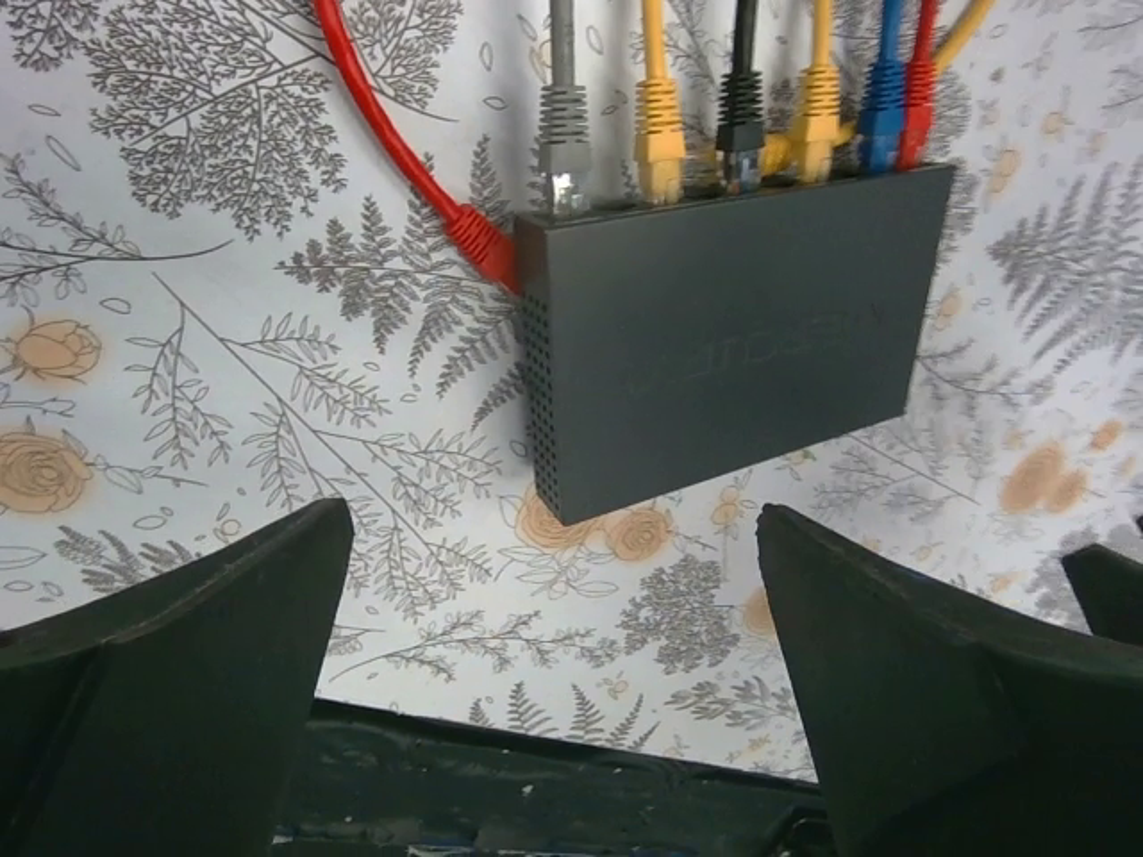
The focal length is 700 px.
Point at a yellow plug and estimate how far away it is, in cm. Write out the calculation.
Location: (661, 147)
Opposite edges: (659, 79), (659, 204)
Span in pixels = 204 − 79 = 125 px
Physical span ≈ 3.4 cm
Distance from the camera = focal length × physical span ÷ span in pixels = 700 × 3.4 ÷ 125 = 19.0 cm
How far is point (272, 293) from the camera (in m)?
0.203
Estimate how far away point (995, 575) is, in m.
0.427
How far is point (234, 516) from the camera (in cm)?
23.0
